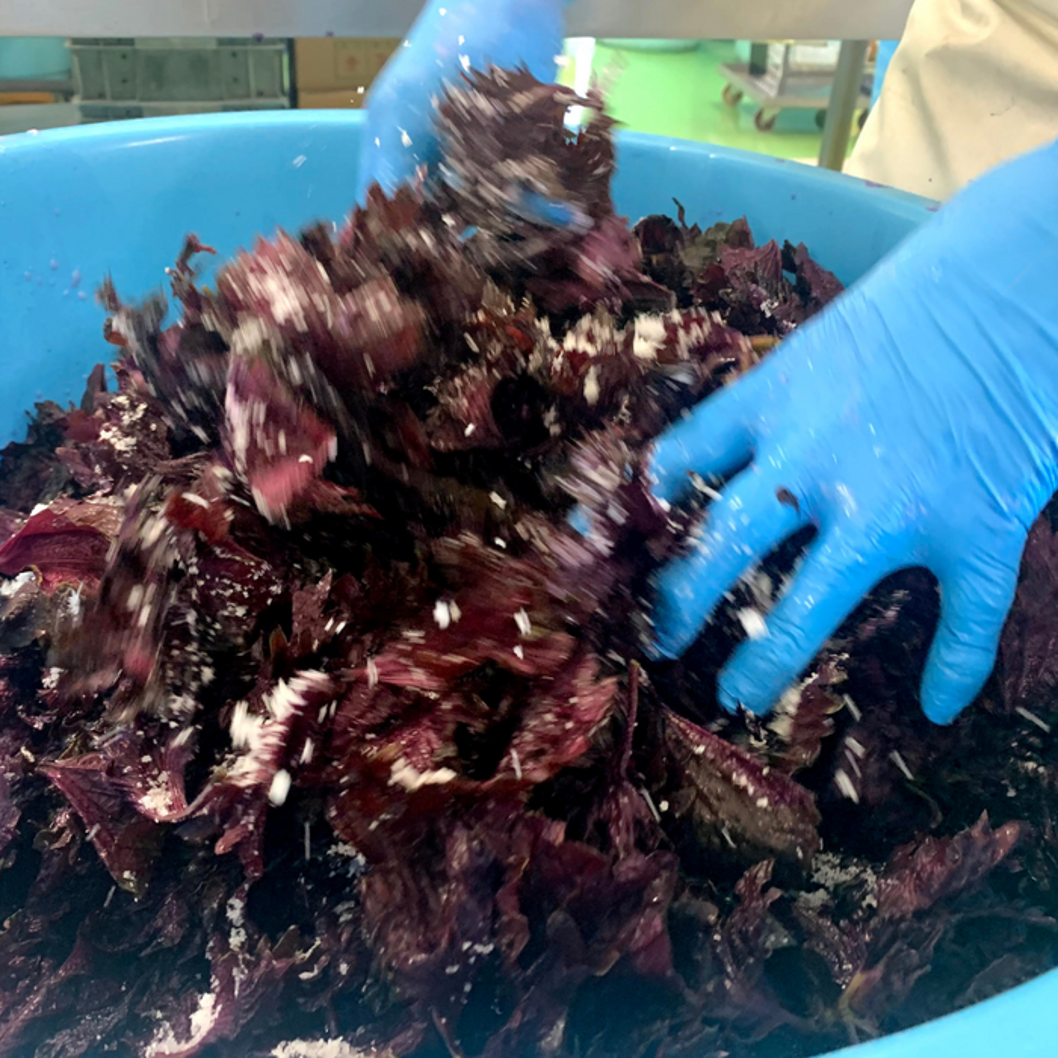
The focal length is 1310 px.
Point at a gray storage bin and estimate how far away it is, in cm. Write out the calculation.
Position in the image: (180, 70)
Edge pixels: (73, 68), (289, 71)
Apparent size = √((289 − 73)² + (71 − 68)²) = 216 px
True size ≈ 52.0 cm
Distance = focal length × true size ÷ apparent size = 1310 × 52.0 ÷ 216 = 315.4 cm
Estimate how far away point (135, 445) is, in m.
1.984
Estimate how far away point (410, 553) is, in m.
1.872
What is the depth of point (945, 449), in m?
1.897
